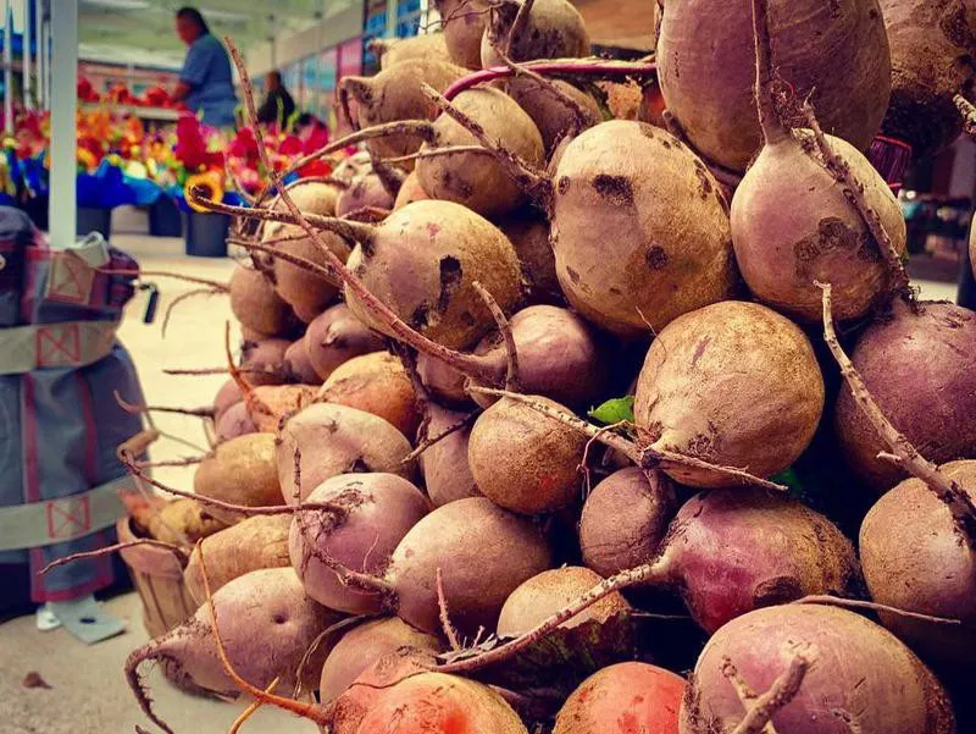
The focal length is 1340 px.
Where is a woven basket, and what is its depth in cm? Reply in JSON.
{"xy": [156, 584], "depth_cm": 169.5}
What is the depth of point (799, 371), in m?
1.158
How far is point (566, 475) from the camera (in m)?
1.256
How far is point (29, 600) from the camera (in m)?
1.994
